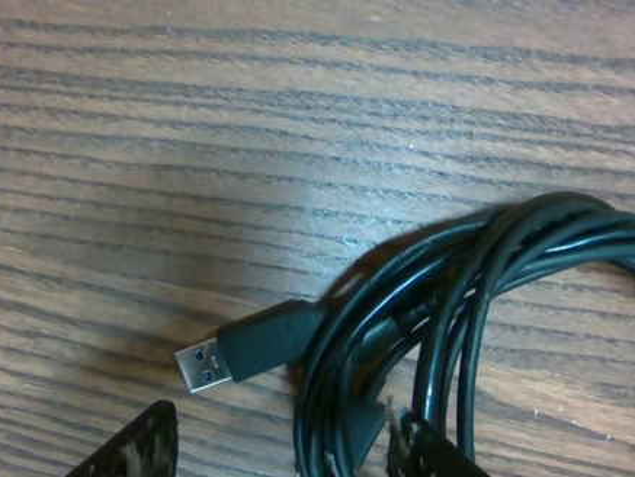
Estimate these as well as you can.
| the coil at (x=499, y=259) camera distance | 11.5cm. |
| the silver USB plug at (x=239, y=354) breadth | 1.5cm. |
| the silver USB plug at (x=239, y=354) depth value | 12.3cm. |
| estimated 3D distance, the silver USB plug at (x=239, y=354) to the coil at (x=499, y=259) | 6.9cm. |
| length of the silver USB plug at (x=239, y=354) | 4.1cm. |
